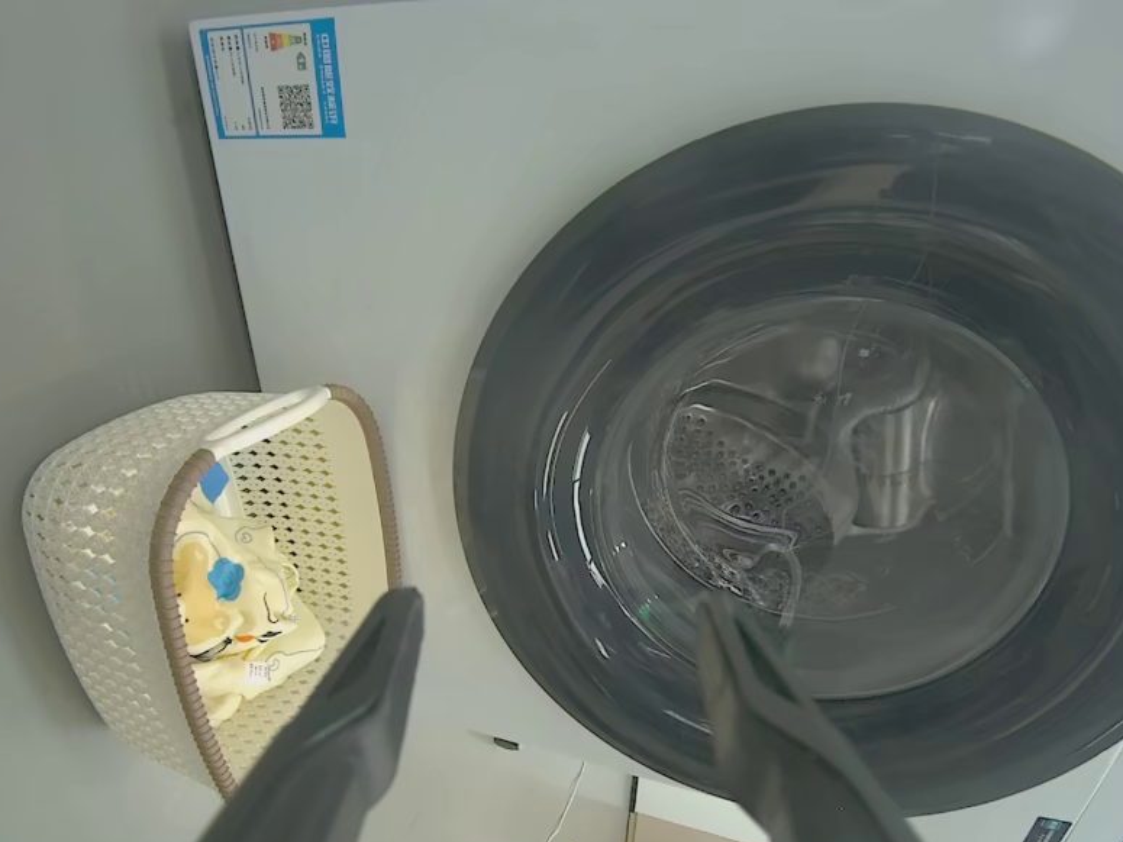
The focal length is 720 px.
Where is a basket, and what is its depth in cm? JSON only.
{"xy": [102, 577], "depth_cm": 36.9}
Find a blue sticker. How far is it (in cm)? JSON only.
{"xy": [270, 63], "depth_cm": 43.8}
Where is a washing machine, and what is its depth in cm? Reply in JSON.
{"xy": [900, 321], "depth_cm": 41.3}
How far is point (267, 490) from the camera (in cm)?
58.4
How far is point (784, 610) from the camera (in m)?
0.54
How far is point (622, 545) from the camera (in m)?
0.56
